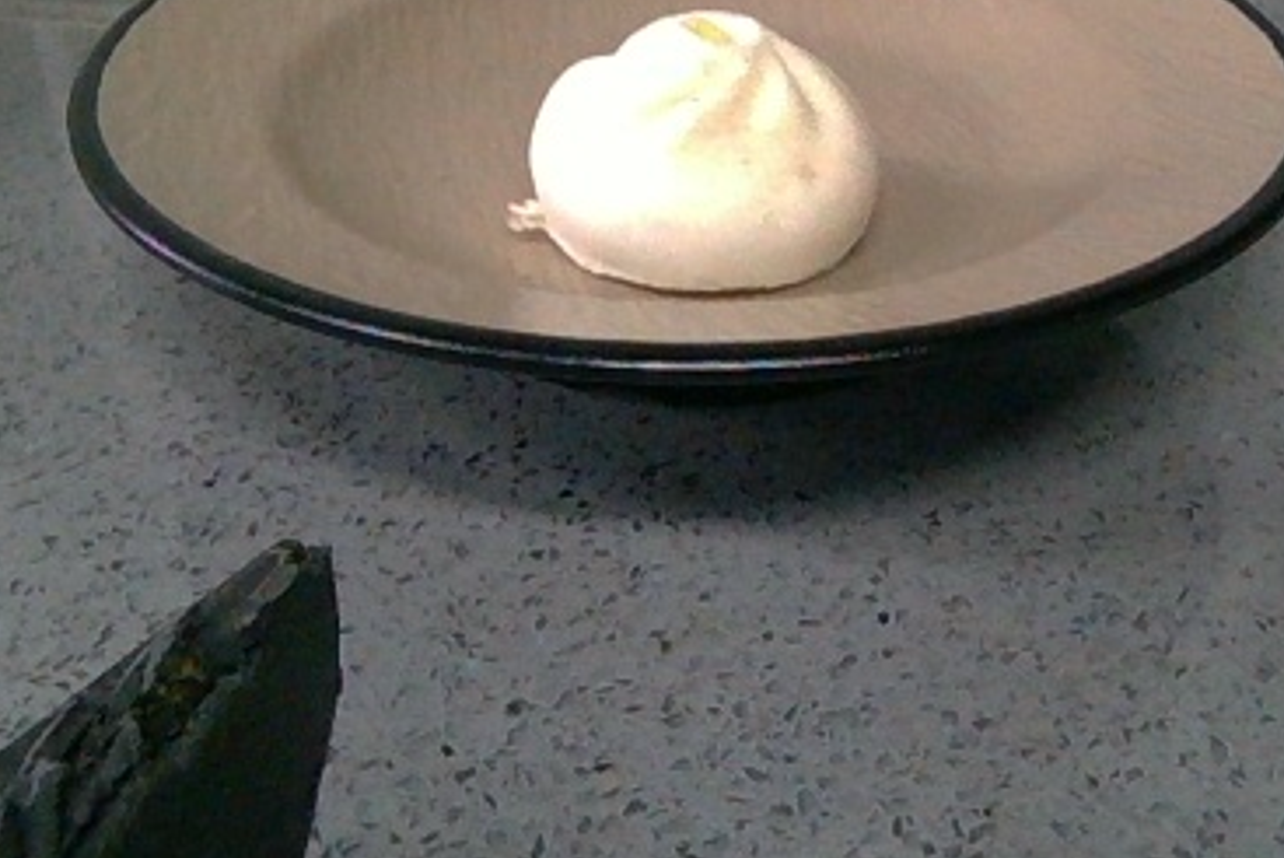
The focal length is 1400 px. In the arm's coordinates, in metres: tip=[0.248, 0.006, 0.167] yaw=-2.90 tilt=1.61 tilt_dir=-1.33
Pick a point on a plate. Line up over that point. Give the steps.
Plate: at (306, 124)
Spot straight below the gripper: below the picture
Offset right in the picture ~ -0.093 m
Offset up in the picture ~ 0.161 m
Picture right, in the arm's axes = (cos(yaw), sin(yaw)) = (cos(-2.90), sin(-2.90)) = (-0.971, -0.239)
Picture up, in the arm's axes = (-sin(yaw), cos(yaw)) = (0.239, -0.971)
Move = offset right * picture right + offset up * picture up = -0.093 * (-0.971, -0.239) + 0.161 * (0.239, -0.971) = (0.129, -0.134) m
Goal = tip + move = (0.248, 0.006) + (0.129, -0.134) = (0.377, -0.128) m
Distance to move = sqrt(0.129**2 + (-0.134)**2) = 0.186 m
Lined up already (within 0.02 m)? 0.186 >= 0.02, so no
